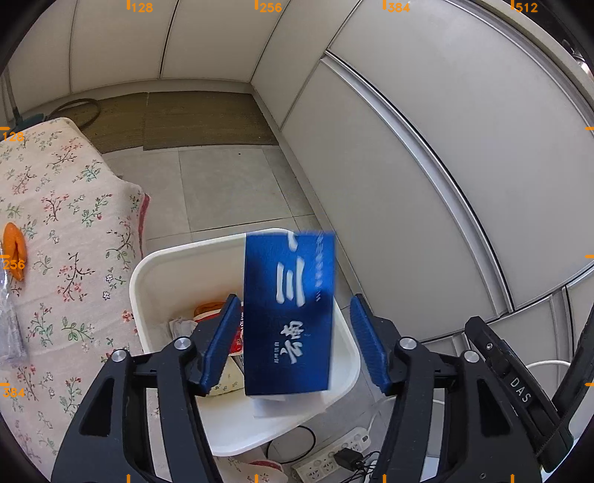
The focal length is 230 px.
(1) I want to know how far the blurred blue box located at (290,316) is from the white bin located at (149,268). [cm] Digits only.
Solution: 18.3
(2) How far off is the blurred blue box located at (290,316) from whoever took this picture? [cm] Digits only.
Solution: 9.7
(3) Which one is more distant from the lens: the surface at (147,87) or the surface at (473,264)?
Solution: surface at (147,87)
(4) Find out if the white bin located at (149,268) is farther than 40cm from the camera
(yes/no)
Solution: No.
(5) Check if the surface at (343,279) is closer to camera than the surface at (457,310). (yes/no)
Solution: No.
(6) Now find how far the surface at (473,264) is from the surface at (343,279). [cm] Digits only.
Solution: 38.0
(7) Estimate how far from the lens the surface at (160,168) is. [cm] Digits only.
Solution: 54.5
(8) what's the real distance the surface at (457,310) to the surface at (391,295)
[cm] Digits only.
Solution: 15.7
